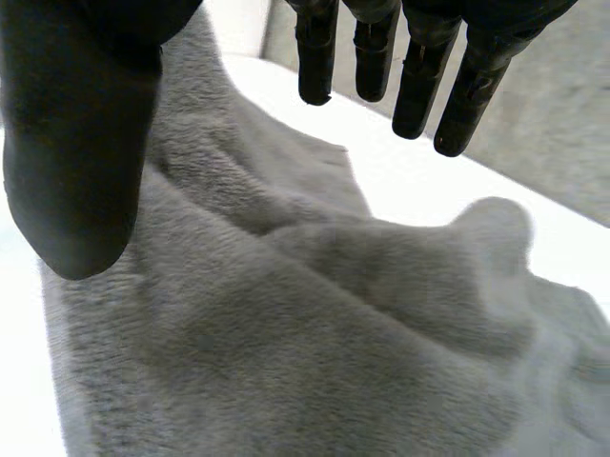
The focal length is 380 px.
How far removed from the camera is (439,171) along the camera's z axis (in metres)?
0.548

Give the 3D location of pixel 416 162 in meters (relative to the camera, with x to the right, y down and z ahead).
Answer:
(0.168, -0.093, 0.552)

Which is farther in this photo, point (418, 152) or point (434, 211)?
point (418, 152)

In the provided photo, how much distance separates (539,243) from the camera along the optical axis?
433 mm

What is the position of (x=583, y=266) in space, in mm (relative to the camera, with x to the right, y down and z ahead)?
(311, 45, 410)

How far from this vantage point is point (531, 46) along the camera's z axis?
56.1 centimetres

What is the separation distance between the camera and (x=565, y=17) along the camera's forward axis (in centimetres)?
52.6

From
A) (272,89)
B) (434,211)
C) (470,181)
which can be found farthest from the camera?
(272,89)

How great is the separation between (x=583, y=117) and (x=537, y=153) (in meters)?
0.075

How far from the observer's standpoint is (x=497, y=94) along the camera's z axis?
60.7 cm

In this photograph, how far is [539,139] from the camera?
1.902 feet

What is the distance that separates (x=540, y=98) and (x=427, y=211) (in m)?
0.323

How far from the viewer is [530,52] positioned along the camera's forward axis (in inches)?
22.15

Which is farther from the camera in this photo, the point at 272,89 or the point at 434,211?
the point at 272,89

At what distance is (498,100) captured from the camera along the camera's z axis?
23.91 inches

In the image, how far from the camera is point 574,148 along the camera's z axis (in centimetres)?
55.3

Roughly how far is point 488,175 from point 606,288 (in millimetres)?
271

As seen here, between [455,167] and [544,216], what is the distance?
144 mm

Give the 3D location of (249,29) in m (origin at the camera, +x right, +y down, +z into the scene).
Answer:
(-0.123, -0.461, 0.876)

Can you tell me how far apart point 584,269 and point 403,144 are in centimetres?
31.1

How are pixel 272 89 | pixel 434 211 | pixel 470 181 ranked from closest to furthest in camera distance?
pixel 434 211 < pixel 470 181 < pixel 272 89

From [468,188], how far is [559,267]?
0.165 m
